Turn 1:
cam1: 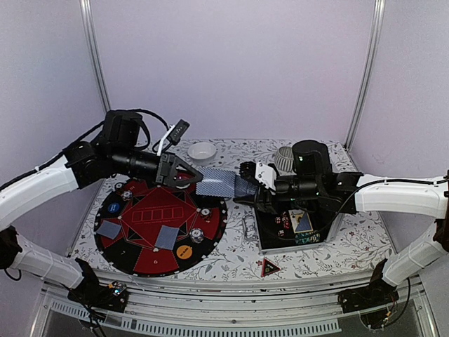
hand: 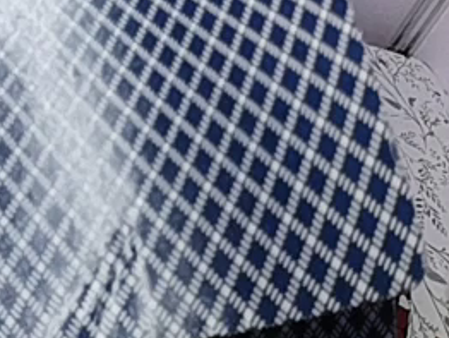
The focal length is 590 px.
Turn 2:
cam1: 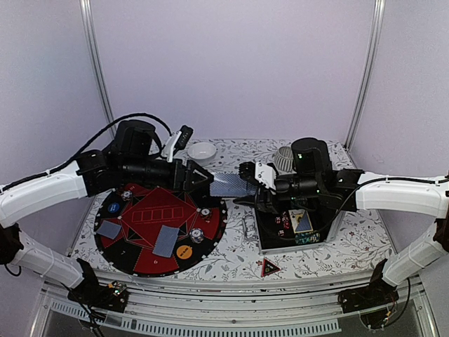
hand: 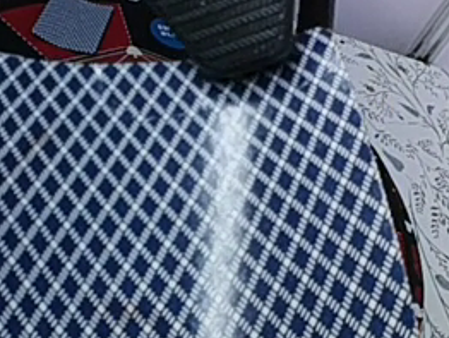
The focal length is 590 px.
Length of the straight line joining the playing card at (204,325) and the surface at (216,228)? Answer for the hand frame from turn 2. I'd say 13 millimeters.
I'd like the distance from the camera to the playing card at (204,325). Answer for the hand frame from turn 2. Close to 74 millimeters.
